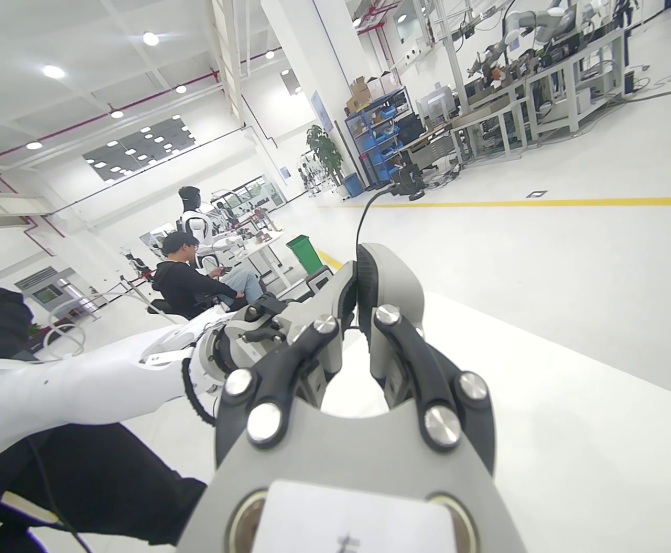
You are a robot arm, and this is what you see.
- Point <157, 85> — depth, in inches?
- Approximately 189.7 in.
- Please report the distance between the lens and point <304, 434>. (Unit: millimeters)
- Approximately 59 mm.
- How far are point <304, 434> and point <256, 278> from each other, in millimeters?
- Approximately 2514 mm.
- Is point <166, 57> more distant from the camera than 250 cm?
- Yes.
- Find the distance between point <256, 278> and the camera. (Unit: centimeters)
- Approximately 236.2 cm.
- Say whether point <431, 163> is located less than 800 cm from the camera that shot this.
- Yes.
